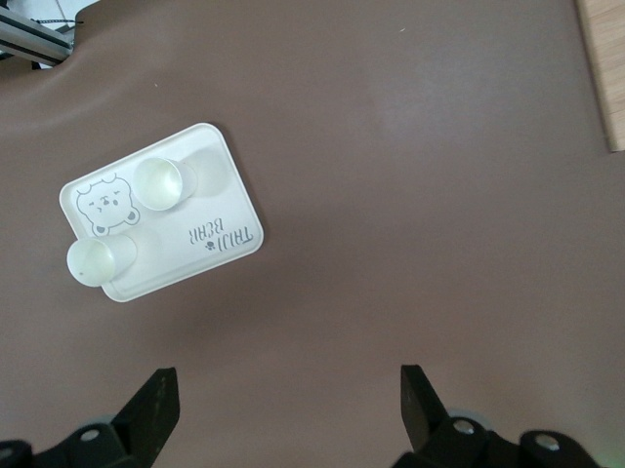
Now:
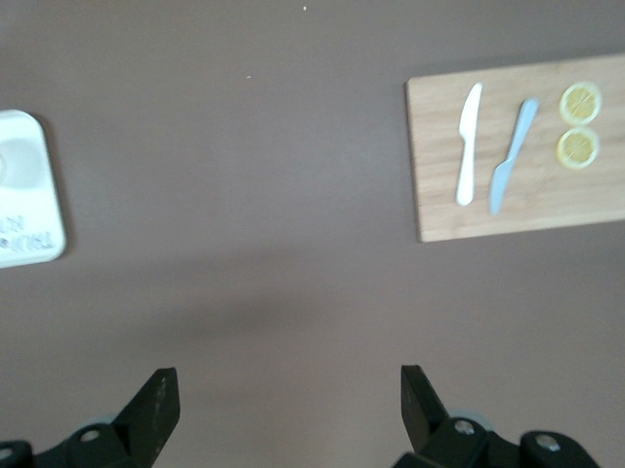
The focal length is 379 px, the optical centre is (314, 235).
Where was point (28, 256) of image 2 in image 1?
[233, 252]
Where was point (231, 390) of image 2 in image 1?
[440, 336]
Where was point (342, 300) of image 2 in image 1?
[536, 229]
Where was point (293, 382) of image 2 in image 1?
[499, 317]
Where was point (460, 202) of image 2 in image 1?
out of view
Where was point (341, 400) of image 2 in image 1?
[550, 325]
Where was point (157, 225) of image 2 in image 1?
[342, 197]
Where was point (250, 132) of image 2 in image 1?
[415, 84]
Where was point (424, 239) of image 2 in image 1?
[619, 147]
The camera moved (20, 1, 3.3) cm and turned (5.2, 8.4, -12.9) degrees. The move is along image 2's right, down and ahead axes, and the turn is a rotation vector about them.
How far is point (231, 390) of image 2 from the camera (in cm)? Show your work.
In image 1: (440, 336)
Lens distortion: small
With the camera's turn undone = (440, 336) rotated by (-5.2, -8.4, 12.9) degrees = (355, 389)
Shift in x = 355 - 231 = 124 px
Pixels from centre = 355 - 314 = 41 px
Depth = (focal length * move right - pixels from centre * move ahead) / shift = (379 * 20 - 41 * 3.3) / 124 = (7580 - 135.3) / 124 = 7444.7 / 124 = 60.0 cm
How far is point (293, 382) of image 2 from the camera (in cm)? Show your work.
In image 1: (499, 317)
Lens distortion: small
With the camera's turn undone = (499, 317) rotated by (-5.2, -8.4, 12.9) degrees = (413, 381)
Shift in x = 413 - 293 = 120 px
Pixels from centre = 413 - 314 = 99 px
Depth = (focal length * move right - pixels from centre * move ahead) / shift = (379 * 20 - 99 * 3.3) / 120 = (7580 - 326.7) / 120 = 7253.3 / 120 = 60.4 cm
